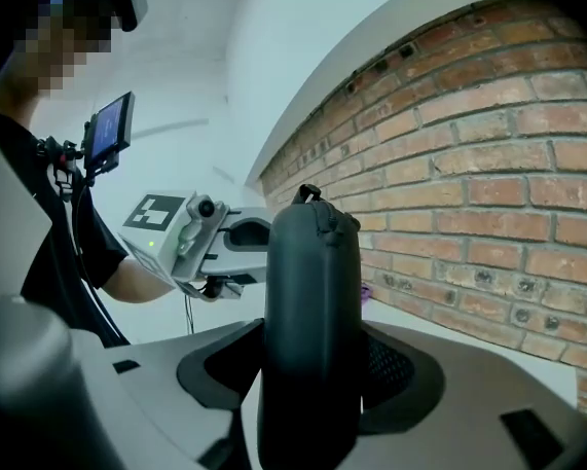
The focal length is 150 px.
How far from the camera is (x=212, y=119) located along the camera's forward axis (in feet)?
3.99

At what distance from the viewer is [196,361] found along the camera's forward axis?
49 millimetres

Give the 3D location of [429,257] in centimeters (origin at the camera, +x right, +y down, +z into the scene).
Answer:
(31.2, 4.8, 28.0)

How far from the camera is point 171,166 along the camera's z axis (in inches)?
44.77

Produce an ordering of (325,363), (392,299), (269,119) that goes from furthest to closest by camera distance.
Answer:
(269,119) → (392,299) → (325,363)

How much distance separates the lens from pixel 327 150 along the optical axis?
0.51 m

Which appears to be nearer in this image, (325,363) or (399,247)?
(325,363)

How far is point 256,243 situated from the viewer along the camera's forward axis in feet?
0.59

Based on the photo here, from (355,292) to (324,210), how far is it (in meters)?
0.05

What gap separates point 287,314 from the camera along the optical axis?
0.263 ft

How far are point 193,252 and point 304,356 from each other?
0.421ft

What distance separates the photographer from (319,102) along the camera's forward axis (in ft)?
1.35

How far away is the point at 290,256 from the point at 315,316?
0.04 metres

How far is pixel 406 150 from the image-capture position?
10.90 inches

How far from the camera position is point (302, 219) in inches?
3.66

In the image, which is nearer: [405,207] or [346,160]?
[405,207]

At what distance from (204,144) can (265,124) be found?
1.02 meters

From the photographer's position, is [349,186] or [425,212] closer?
[425,212]

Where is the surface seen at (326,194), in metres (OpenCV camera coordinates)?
(0.124, -0.155, 0.579)

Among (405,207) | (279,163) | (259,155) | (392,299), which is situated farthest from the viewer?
(279,163)

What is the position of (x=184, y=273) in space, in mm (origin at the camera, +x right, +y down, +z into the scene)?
(-100, 33, 125)

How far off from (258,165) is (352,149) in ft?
2.06
